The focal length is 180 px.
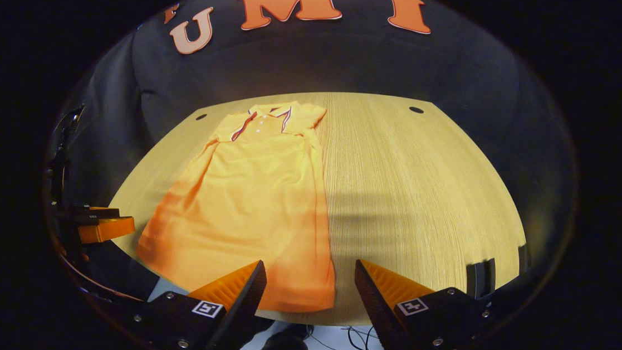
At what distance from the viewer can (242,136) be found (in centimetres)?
39.4

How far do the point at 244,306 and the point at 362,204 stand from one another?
201 millimetres

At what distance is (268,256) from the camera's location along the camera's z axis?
0.608 ft

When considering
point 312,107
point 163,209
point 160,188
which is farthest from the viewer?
point 312,107

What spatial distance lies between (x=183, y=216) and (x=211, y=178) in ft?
0.31

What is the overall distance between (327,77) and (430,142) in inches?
17.85

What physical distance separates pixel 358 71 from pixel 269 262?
685mm

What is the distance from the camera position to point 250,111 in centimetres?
50.7

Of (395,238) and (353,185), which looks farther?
(353,185)

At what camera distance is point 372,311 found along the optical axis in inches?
2.98

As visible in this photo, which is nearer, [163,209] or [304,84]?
[163,209]

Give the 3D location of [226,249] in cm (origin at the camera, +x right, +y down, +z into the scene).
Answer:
(-10.8, 10.6, 19.0)

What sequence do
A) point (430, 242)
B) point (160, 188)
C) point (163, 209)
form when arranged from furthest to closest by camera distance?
1. point (160, 188)
2. point (163, 209)
3. point (430, 242)

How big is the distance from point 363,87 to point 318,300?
722mm

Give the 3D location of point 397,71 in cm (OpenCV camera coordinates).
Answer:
(31.4, -43.7, 49.1)

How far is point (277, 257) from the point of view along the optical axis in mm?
184

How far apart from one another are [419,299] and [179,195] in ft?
1.17

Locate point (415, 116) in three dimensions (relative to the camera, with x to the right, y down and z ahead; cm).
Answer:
(31.5, -20.9, 45.1)

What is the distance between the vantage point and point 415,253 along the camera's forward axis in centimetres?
17.1

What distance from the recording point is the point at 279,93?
2.149ft

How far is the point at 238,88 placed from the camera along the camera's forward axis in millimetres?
639

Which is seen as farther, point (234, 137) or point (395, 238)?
point (234, 137)

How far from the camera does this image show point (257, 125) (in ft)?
1.41
